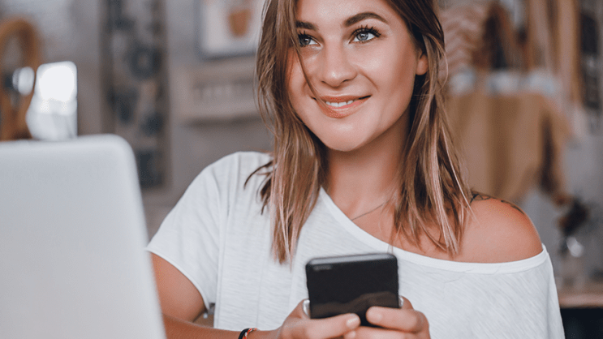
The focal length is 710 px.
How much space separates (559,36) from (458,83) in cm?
114

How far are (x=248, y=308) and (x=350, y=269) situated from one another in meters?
0.51

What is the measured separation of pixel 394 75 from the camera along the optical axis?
1.11 meters

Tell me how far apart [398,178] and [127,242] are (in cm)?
81

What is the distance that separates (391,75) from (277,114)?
22cm

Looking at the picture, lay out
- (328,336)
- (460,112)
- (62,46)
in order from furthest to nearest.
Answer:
(62,46), (460,112), (328,336)

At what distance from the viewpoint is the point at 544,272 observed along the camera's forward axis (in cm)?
108

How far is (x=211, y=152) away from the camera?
3.35 m

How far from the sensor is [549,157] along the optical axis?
2618 millimetres

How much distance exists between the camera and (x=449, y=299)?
41.6 inches

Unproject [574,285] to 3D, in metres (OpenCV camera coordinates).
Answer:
(1.15, 0.49, 3.01)

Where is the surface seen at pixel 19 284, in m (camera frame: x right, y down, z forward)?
(-0.19, 0.08, 0.48)

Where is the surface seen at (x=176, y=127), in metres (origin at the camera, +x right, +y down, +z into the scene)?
(-0.61, -0.20, 3.43)

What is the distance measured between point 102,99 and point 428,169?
109 inches

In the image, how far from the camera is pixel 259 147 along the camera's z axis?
323 cm

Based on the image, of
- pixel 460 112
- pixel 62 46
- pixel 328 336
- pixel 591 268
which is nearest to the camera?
pixel 328 336

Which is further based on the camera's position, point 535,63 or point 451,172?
point 535,63

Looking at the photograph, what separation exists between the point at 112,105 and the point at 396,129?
2632mm

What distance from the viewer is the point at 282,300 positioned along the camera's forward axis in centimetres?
116

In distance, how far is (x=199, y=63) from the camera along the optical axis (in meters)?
3.35

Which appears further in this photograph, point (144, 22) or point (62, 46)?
point (62, 46)

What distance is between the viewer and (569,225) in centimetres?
312

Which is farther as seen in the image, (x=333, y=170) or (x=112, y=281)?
(x=333, y=170)
